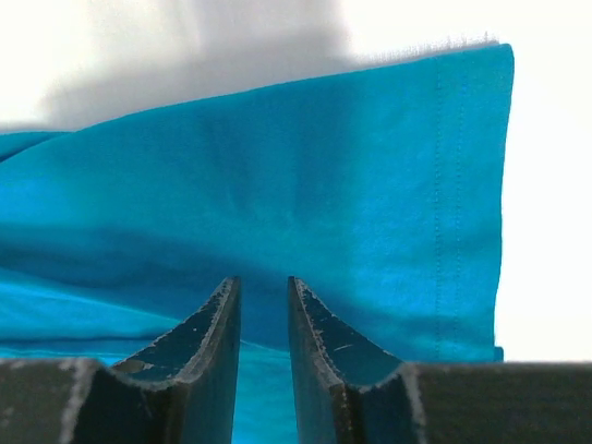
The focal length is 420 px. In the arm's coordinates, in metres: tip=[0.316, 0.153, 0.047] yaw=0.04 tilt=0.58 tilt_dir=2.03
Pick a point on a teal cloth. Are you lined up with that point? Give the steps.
Teal cloth: at (350, 181)
Where the gripper would land: (273, 253)
Offset right in the image ≈ 0.029 m
Offset up in the image ≈ 0.032 m
Image right, in the arm's axes = (cos(yaw), sin(yaw)) = (cos(0.04), sin(0.04)) = (0.999, 0.040)
Image up, in the arm's axes = (-sin(yaw), cos(yaw)) = (-0.040, 0.999)
Move = offset right · image right + offset up · image up = 0.029 · (0.999, 0.040) + 0.032 · (-0.040, 0.999) = (0.028, 0.033) m
New position = tip + move = (0.316, 0.153) + (0.028, 0.033) = (0.344, 0.186) m
Distance to move = √(0.028² + 0.033²) = 0.043 m
Lined up (within 0.02 m)? 0.043 ≥ 0.02, so no
